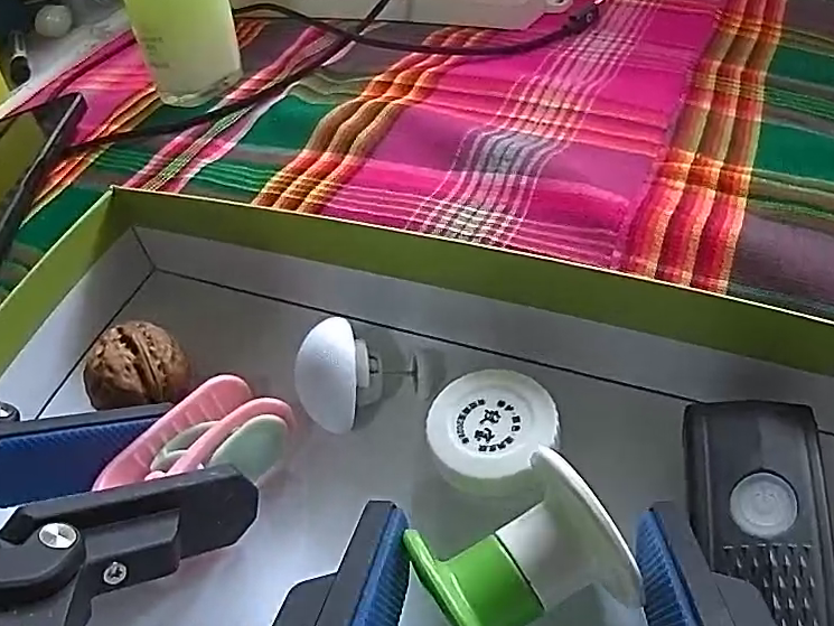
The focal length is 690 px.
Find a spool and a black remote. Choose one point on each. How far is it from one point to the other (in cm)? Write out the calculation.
Spool: at (561, 545), depth ≈ 10.9 cm
Black remote: at (759, 515), depth ≈ 11.5 cm
Offset across the image ≈ 3.6 cm
Depth offset = 11.5 − 10.9 = 0.6 cm
Distance = √(offset across the image² + depth offset²) = √(3.6² + 0.6²) = 3.6 cm
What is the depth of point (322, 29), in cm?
32.0
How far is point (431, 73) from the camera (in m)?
0.269
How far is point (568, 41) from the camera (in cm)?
29.0
